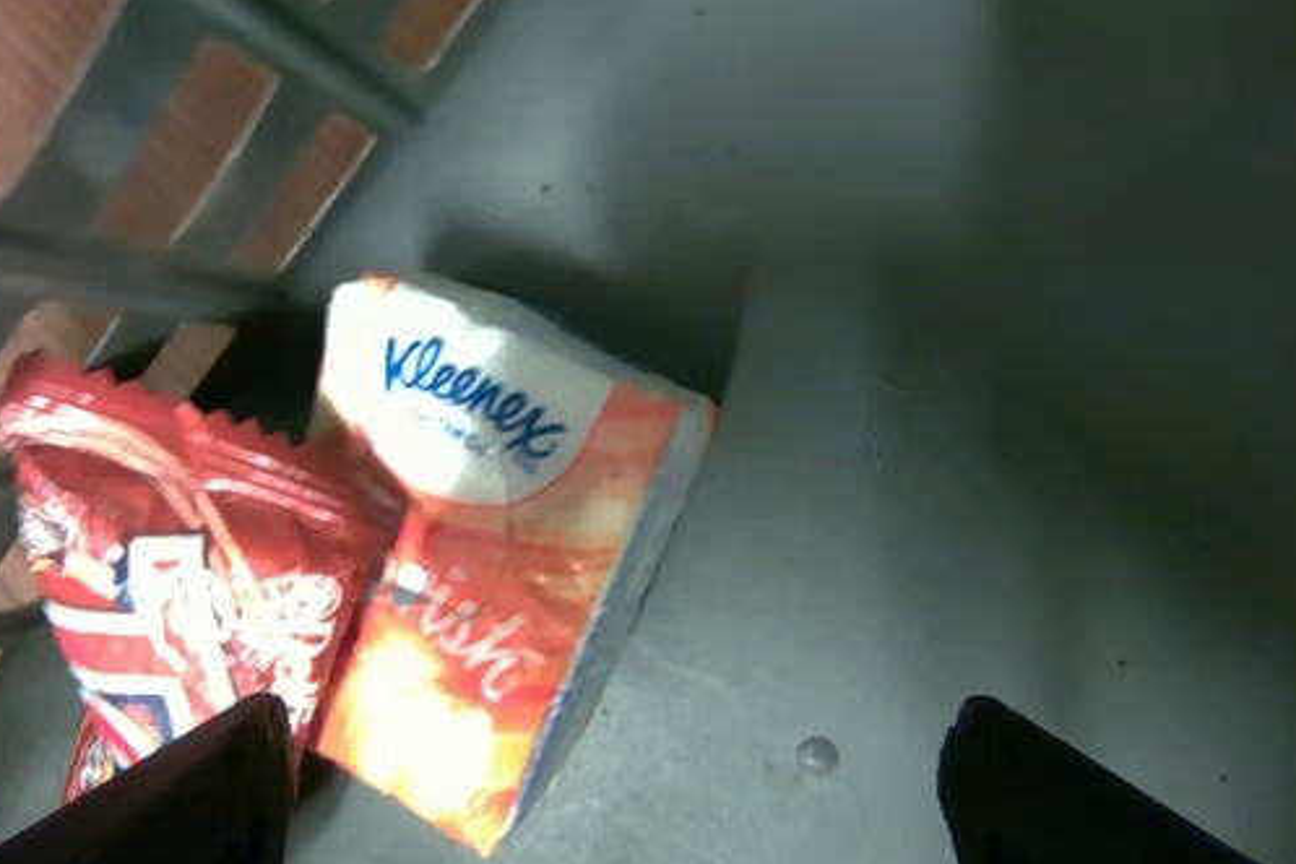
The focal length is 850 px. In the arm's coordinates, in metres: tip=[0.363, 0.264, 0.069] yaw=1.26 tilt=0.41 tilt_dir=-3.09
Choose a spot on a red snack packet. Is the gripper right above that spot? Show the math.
Red snack packet: pixel (204, 542)
Spot straight below the gripper: (650, 622)
Error right in the image: about -0.054 m
Error up in the image: about 0.018 m
Image right, in the arm's axes = (cos(yaw), sin(yaw)) = (cos(1.26), sin(1.26)) = (0.306, 0.952)
Image up, in the arm's axes = (-sin(yaw), cos(yaw)) = (-0.952, 0.306)
Move = error right * image right + error up * image up = -0.054 * (0.306, 0.952) + 0.018 * (-0.952, 0.306) = (-0.034, -0.046) m
Goal = tip + move = (0.363, 0.264) + (-0.034, -0.046) = (0.329, 0.218) m
Distance to move = sqrt((-0.034)^2 + (-0.046)^2) = 0.057 m
Lined up (within 0.02 m)? 0.057 >= 0.02, so no
